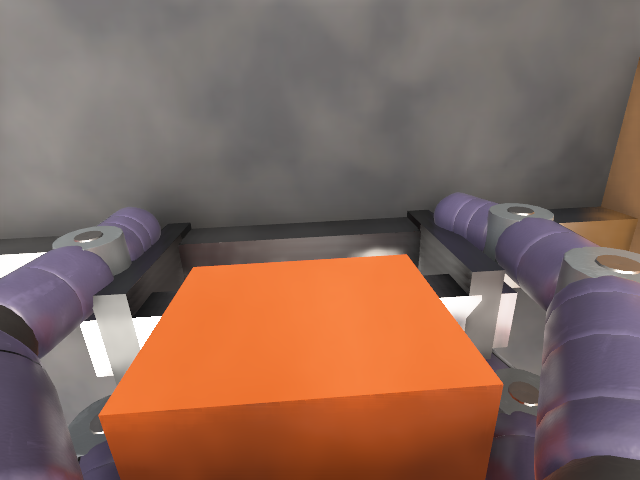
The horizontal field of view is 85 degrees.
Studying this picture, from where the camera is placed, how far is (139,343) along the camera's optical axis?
0.344 ft

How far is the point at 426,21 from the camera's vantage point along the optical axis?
13.7 cm

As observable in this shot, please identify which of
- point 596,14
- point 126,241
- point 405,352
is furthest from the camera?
point 596,14

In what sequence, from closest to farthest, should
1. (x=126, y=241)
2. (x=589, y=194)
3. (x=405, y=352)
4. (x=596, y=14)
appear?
(x=405, y=352)
(x=126, y=241)
(x=596, y=14)
(x=589, y=194)

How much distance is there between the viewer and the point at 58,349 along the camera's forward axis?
0.586ft

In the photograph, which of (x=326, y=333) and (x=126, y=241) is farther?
(x=126, y=241)

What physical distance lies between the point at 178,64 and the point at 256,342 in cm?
12.1

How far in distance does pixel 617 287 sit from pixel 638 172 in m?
0.118

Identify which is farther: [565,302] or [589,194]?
[589,194]

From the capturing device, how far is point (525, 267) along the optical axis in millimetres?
98

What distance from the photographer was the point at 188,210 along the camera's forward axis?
157 mm

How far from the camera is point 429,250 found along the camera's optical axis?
0.138 meters

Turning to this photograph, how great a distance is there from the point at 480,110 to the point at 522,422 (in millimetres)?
119

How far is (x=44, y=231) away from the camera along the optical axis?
6.17 inches

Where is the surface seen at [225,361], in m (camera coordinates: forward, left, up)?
(0.060, 0.016, -0.021)

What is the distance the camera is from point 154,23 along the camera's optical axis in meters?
0.131

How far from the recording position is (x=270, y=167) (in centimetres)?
15.3

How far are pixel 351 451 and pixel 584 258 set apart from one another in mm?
70

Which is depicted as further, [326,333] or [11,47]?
[11,47]

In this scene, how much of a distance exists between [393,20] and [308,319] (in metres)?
0.124

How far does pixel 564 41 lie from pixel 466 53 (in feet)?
0.133

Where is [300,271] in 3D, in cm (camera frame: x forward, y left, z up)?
(9.2, 0.5, -0.8)

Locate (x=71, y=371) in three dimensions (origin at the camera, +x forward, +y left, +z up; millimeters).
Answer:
(184, 130, -69)
